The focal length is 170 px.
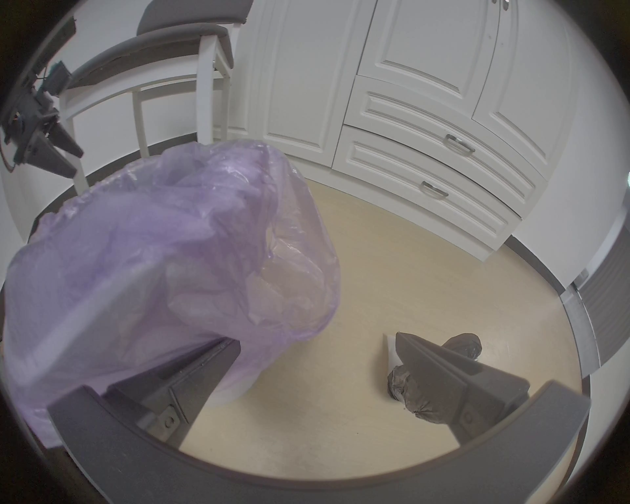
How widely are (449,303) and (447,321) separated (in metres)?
0.068

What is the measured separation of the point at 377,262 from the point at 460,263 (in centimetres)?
39.6

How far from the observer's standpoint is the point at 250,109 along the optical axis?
59.9 centimetres

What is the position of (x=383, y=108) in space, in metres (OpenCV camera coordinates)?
(0.225, -0.470, 0.429)

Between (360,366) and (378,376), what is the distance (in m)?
0.038

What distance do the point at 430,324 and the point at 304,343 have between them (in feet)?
0.948

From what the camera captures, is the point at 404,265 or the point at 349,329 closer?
the point at 349,329

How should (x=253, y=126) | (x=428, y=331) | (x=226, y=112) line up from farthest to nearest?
(x=253, y=126) → (x=226, y=112) → (x=428, y=331)

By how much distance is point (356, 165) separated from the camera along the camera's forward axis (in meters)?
0.601

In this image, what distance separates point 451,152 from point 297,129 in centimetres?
57.3

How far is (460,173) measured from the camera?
438mm

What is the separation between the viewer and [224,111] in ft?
1.448

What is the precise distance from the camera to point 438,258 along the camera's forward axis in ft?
1.684

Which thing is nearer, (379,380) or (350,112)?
(379,380)

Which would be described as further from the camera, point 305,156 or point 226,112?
point 305,156

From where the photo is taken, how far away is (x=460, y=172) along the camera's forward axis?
0.436 m

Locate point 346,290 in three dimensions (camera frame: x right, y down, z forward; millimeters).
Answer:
(68, 82, 355)

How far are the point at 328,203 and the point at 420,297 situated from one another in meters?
0.428

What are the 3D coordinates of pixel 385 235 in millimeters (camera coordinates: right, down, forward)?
(233, -56, 536)

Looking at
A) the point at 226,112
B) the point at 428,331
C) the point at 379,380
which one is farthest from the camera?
the point at 226,112

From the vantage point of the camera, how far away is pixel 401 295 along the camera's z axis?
371 millimetres

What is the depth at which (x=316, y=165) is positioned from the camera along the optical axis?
0.678 m

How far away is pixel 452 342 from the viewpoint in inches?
6.03
